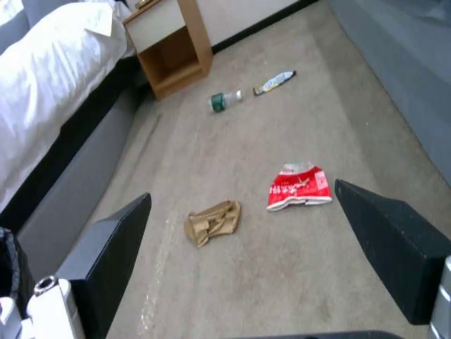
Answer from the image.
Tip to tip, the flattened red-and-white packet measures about 15 centimetres.
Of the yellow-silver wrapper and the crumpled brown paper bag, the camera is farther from the yellow-silver wrapper.
